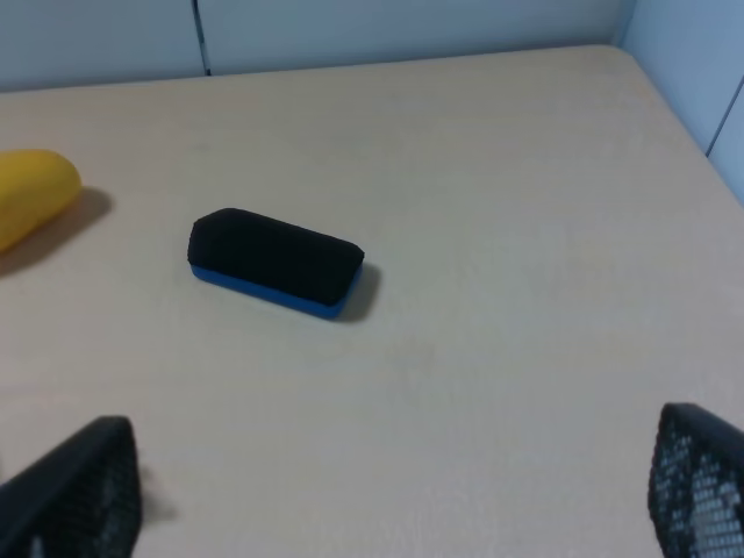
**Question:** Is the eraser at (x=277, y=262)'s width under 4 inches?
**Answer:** yep

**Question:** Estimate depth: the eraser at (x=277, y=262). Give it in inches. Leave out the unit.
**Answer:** 18.7

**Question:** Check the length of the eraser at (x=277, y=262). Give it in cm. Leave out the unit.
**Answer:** 11.9

